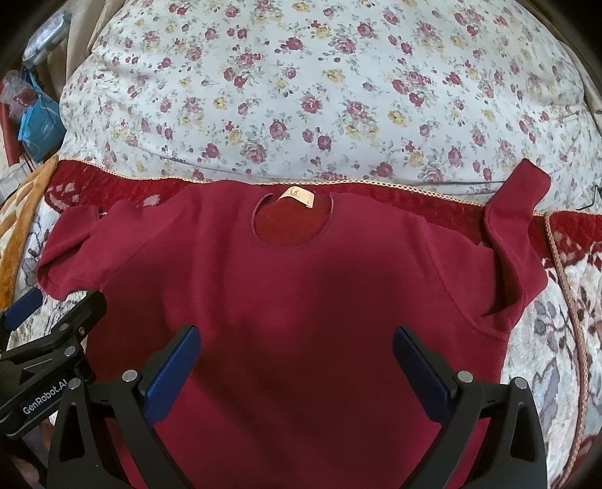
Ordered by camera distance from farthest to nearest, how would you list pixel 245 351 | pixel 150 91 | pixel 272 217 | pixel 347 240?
pixel 150 91 > pixel 272 217 > pixel 347 240 > pixel 245 351

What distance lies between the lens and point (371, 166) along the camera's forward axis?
0.967 feet

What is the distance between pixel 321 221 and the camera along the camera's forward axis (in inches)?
9.54

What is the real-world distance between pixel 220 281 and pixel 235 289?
0.63 inches

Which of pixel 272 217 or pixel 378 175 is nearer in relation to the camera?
pixel 272 217

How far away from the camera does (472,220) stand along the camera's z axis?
263mm

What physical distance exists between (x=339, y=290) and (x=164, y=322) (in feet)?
0.47

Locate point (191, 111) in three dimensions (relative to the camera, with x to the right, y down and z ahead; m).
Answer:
(-0.172, -0.238, 0.290)

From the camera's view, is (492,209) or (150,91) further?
(150,91)

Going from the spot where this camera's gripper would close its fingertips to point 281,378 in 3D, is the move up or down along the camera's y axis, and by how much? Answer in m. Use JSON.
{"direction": "down", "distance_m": 0.042}

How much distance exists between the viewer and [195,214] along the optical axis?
243mm

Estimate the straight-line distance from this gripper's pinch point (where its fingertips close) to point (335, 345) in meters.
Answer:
0.04

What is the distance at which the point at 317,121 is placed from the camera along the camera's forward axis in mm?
274

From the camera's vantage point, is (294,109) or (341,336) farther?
(294,109)

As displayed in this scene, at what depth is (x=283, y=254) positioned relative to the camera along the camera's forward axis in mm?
212

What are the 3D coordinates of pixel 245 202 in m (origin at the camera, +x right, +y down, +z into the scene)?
(-0.062, -0.068, 0.267)

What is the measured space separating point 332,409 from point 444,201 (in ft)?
1.03

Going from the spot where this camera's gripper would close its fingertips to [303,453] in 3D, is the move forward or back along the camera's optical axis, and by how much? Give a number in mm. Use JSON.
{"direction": "back", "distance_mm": 25}

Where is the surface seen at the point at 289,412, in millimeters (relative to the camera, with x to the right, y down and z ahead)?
(-5, 96, 122)

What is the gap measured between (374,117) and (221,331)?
31.0 cm

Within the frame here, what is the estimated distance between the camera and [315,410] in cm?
12.2

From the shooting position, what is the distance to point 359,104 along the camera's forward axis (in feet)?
0.84

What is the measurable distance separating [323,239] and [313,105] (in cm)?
19.6

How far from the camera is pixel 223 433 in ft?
0.36

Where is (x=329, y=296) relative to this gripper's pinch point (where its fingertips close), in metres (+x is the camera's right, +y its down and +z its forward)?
(0.024, -0.007, 0.051)

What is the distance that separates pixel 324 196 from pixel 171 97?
0.33 m

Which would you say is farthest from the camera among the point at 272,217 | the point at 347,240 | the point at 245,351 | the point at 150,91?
the point at 150,91
